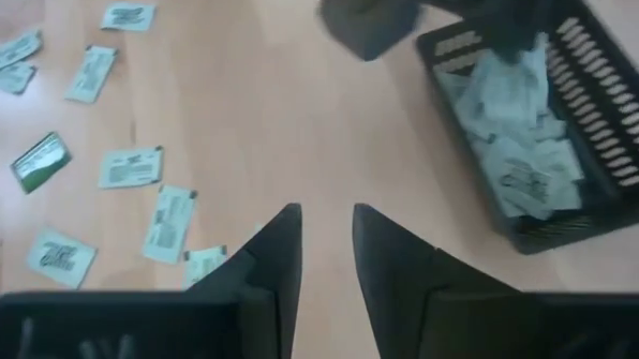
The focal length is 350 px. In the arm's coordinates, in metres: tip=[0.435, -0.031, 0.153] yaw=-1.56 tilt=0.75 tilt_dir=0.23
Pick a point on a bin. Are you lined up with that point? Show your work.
Bin: at (533, 156)
Spot straight below the gripper: (351, 269)
Error right in the picture ≈ 0.130 m
Error up in the picture ≈ 0.073 m
Picture right, in the arm's axes = (cos(yaw), sin(yaw)) = (cos(-1.56), sin(-1.56)) = (0.011, -1.000)
Picture up, in the arm's axes = (-sin(yaw), cos(yaw)) = (1.000, 0.011)
Move = error right × picture right + error up × picture up = 0.130 × (0.011, -1.000) + 0.073 × (1.000, 0.011) = (0.074, -0.129) m
New position = tip + move = (0.435, -0.031) + (0.074, -0.129) = (0.509, -0.160) m
Distance to move = √(0.074² + (-0.129)²) = 0.149 m
Lined up (within 0.02 m)? 0.149 ≥ 0.02, so no
